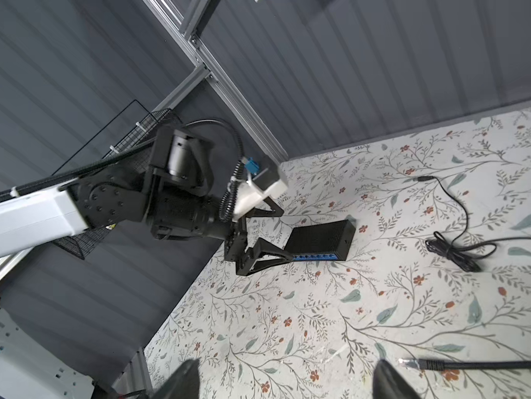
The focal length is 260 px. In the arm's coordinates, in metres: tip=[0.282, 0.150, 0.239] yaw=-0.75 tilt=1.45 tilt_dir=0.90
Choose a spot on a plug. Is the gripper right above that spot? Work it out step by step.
Plug: at (410, 363)
Where the gripper would land: below the image
Error right in the image ≈ 0.003 m
Error up in the image ≈ 0.101 m
Image right, in the arm's axes = (cos(yaw), sin(yaw)) = (cos(-0.75), sin(-0.75)) = (0.732, -0.682)
Image up, in the arm's axes = (-sin(yaw), cos(yaw)) = (0.682, 0.732)
Move = error right × image right + error up × image up = 0.003 × (0.732, -0.682) + 0.101 × (0.682, 0.732) = (0.071, 0.072) m
Target = tip + move = (0.282, 0.150) + (0.071, 0.072) = (0.353, 0.222) m
Distance to move = √(0.071² + 0.072²) = 0.101 m
Lined up (within 0.02 m)? 0.101 ≥ 0.02, so no
